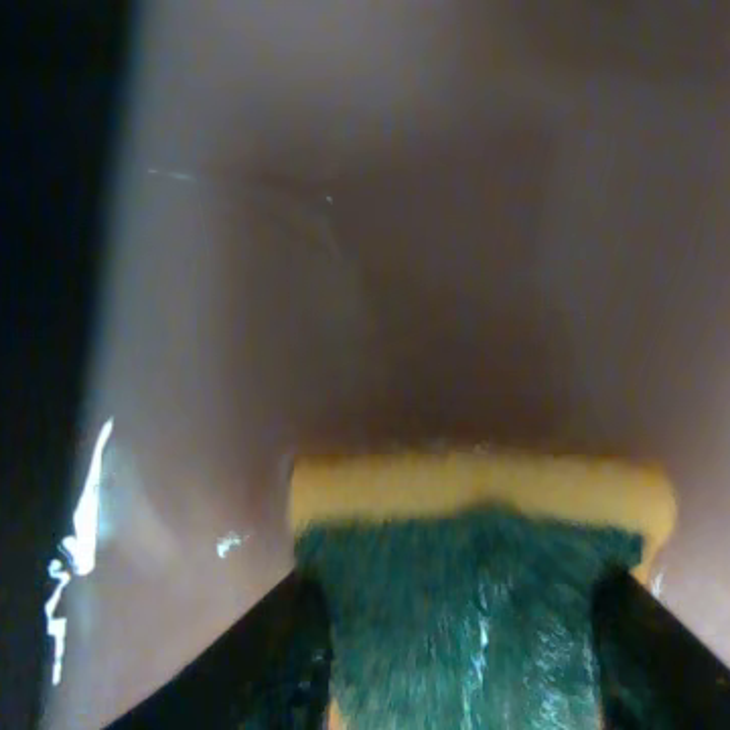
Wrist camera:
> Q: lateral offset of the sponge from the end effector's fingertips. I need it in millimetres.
right 3 millimeters
